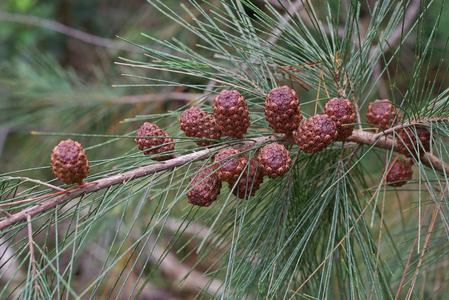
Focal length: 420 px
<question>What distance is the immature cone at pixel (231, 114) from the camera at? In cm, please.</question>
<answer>17.5 cm, roughly.</answer>
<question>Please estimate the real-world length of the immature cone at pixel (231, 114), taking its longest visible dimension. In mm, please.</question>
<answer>Around 21 mm, longest side.</answer>
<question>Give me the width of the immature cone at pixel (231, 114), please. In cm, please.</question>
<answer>My estimate is 1.4 cm.</answer>
